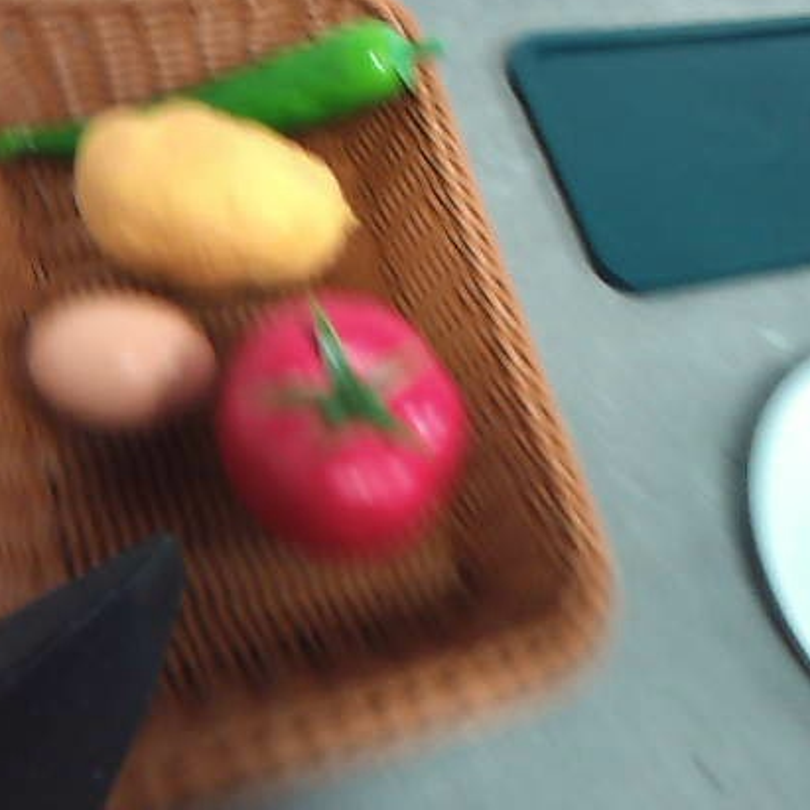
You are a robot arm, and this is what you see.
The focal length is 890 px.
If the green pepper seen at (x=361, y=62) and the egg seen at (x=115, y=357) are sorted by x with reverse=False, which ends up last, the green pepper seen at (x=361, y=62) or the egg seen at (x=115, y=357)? The green pepper.
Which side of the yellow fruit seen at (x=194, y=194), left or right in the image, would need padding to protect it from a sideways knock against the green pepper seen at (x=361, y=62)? Right.
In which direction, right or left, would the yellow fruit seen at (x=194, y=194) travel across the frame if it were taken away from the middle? Left.
